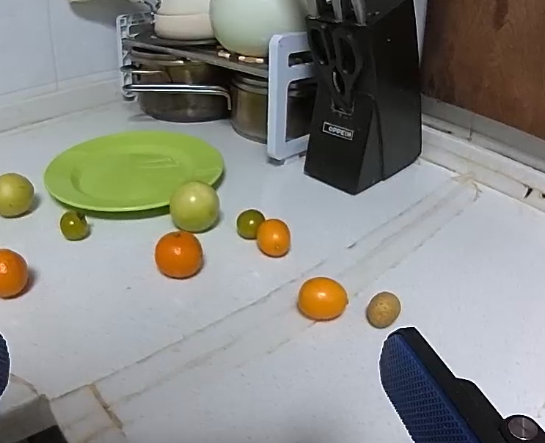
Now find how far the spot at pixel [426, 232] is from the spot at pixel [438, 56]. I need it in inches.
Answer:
9.6 in.
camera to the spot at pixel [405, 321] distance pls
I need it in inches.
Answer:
13.8 in.
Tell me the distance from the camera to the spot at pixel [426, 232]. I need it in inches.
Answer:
18.4 in.
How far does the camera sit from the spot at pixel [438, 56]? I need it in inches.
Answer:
21.3 in.
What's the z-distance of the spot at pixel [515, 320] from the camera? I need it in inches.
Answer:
13.9 in.
